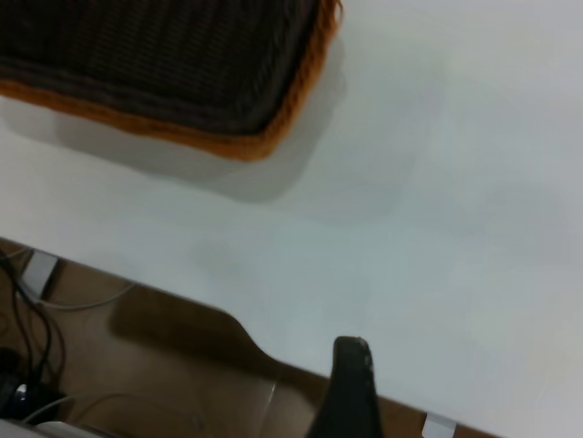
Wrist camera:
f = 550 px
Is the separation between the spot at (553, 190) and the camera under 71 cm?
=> yes
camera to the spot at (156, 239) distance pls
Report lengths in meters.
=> It's about 0.493 m away.
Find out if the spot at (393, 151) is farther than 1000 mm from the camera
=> no
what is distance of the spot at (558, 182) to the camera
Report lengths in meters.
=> Roughly 0.483 m.
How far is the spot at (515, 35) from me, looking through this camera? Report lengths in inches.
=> It's 20.9 in away.
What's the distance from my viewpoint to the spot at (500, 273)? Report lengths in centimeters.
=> Around 46.2 cm.
